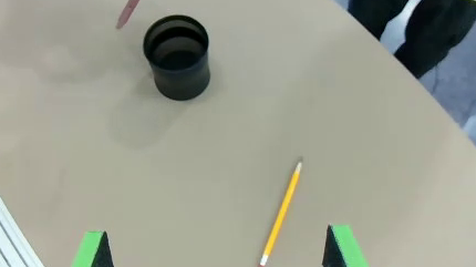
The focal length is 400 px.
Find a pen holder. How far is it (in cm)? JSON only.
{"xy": [175, 44], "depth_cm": 54.0}
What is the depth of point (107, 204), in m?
0.53
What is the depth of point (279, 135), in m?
0.56
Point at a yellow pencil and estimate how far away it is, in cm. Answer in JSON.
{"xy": [296, 174], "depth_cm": 53.2}
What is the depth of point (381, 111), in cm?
56.3
